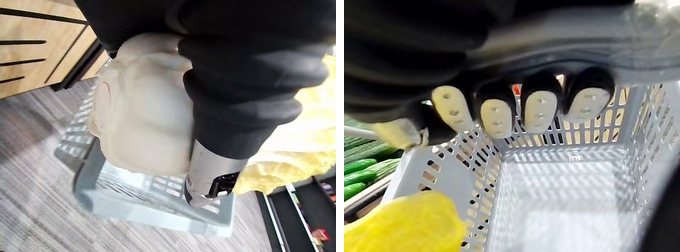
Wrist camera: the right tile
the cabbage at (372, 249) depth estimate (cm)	9
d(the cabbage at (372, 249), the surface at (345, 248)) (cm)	1
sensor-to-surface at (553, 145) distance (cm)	36
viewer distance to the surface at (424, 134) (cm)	9
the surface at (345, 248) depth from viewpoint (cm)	8
